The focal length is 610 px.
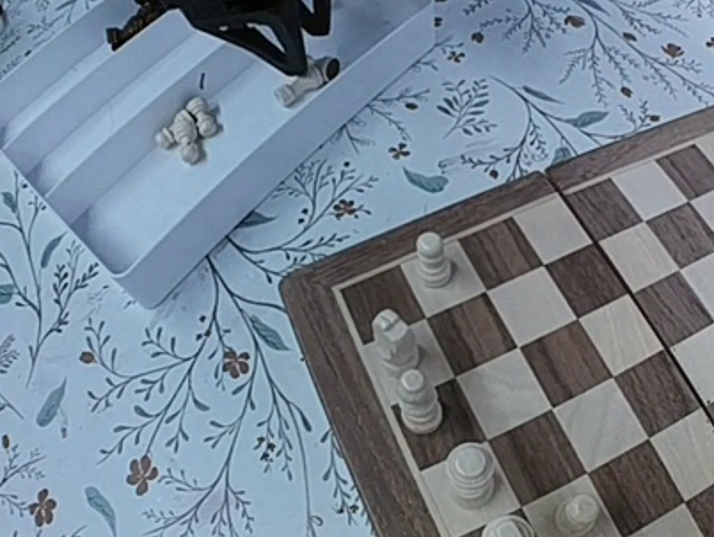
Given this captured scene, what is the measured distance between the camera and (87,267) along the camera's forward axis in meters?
0.346

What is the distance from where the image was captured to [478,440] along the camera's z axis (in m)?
0.232

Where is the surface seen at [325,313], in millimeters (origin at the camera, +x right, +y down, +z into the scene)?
(-14, 20, 274)

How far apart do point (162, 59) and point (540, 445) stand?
0.388 meters

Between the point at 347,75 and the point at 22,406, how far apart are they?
26.8 centimetres

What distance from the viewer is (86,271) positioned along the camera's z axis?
1.132 feet

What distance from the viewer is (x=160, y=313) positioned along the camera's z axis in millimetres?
319

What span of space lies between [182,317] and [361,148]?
143 mm

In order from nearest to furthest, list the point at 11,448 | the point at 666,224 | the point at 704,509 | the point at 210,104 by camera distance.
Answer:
the point at 704,509 < the point at 666,224 < the point at 11,448 < the point at 210,104

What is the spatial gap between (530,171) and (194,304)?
199 millimetres

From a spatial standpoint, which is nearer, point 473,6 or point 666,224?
point 666,224

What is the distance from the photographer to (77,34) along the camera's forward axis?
0.450 meters

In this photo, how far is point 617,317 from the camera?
0.247 meters

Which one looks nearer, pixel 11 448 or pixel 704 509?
pixel 704 509

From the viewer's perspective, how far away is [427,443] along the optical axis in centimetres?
23.6

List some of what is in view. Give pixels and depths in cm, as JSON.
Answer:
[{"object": "board", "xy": [684, 352], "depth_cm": 23.3}]

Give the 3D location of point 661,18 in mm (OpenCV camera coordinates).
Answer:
(223, -188, 385)

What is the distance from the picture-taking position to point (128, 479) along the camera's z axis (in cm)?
27.3
